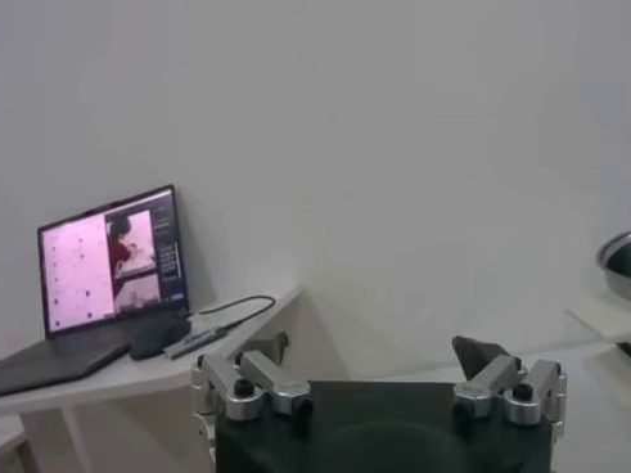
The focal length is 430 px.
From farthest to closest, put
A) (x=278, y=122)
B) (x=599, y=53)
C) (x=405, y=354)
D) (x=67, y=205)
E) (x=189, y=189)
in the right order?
(x=67, y=205) → (x=189, y=189) → (x=278, y=122) → (x=405, y=354) → (x=599, y=53)

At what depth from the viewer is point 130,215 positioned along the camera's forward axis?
91.2 centimetres

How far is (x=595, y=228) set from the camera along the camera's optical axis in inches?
24.73

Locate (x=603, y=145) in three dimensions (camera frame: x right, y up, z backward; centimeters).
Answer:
(44.3, 14.0, -61.3)

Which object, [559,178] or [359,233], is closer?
[559,178]

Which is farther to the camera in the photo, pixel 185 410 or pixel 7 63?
pixel 7 63

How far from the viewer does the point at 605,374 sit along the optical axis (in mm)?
339

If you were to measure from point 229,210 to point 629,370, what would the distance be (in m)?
0.711

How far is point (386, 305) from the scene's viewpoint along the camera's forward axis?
76.2 cm

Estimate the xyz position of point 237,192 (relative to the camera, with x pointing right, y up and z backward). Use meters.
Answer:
(-0.153, 0.087, -0.857)

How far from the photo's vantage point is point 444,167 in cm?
70.7

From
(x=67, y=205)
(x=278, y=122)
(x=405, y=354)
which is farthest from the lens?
(x=67, y=205)

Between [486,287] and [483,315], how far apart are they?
49 mm

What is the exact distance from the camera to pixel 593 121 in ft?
2.020

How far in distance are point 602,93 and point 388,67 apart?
0.339 meters

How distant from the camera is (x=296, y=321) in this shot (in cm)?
82.9

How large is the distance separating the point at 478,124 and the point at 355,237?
11.27 inches

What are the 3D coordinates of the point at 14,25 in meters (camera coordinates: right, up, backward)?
(-0.675, 0.476, -1.023)

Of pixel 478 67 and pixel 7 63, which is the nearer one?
pixel 478 67

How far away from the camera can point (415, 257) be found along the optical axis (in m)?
0.736

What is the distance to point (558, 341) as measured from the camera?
2.165 feet

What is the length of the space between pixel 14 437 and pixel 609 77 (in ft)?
5.094

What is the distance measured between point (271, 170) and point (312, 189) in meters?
0.092
